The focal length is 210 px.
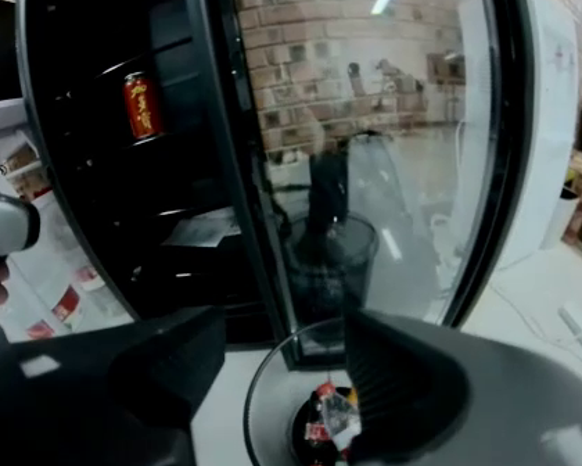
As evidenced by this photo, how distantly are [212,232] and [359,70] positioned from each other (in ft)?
2.12

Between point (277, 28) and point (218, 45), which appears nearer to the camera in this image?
point (218, 45)

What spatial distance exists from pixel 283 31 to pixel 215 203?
21.55 inches

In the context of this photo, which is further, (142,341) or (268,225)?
(268,225)

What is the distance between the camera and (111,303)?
0.60 meters

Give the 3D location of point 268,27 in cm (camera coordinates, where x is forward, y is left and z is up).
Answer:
(42.4, 5.9, 57.1)

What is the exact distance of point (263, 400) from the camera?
417mm

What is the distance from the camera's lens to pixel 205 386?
0.265ft

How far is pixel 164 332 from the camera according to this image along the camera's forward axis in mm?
57

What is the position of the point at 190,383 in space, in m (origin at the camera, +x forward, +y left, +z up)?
(0.070, 0.039, -0.061)

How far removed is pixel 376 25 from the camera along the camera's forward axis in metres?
0.43

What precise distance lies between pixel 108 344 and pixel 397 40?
0.83 m

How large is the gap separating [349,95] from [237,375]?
83.9cm

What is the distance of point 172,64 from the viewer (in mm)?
398

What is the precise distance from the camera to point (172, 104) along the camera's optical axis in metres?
0.45

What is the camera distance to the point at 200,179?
0.57 metres

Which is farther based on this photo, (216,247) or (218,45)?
(216,247)

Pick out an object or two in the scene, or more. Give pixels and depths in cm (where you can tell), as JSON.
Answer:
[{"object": "bin", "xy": [259, 447]}, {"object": "fridge", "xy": [93, 194], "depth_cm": 31.4}, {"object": "glass door", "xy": [377, 111]}]
